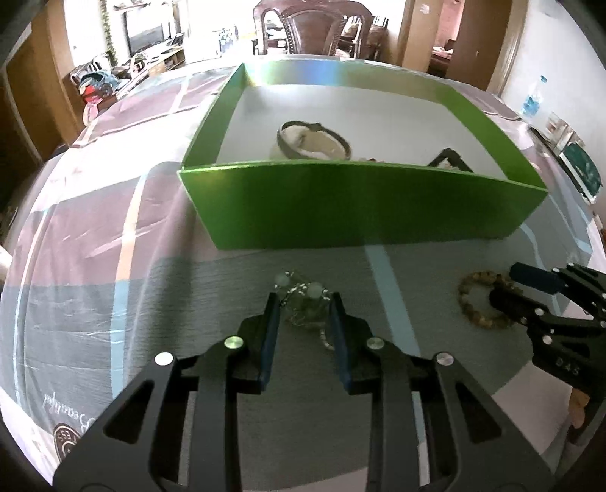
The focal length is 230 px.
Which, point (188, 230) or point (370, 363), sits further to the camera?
point (188, 230)

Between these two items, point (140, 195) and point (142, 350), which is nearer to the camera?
point (142, 350)

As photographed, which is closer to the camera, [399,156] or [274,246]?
[274,246]

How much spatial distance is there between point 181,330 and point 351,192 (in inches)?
5.02

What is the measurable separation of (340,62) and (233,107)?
13.5cm

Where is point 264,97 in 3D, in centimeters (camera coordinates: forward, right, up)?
(23.9, -4.7, 17.4)

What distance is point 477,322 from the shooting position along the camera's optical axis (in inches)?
5.03

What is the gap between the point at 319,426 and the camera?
97mm

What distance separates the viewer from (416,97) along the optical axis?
24.0 cm

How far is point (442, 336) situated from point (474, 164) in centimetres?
21.1

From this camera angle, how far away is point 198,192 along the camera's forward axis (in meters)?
0.10

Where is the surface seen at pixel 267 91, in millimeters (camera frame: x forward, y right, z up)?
(234, -43, 178)

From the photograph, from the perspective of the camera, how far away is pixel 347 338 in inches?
3.27

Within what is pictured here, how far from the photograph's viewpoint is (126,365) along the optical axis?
0.10 m

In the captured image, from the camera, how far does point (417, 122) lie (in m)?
0.27

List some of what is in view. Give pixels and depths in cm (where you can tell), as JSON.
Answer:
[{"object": "silvery beaded chain", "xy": [303, 298]}, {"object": "bracelet", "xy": [477, 298]}, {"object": "green box", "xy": [341, 211], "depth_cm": 12.6}, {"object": "dark bangle", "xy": [314, 139]}]

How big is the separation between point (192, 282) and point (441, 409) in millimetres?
149

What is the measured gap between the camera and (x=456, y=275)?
150mm
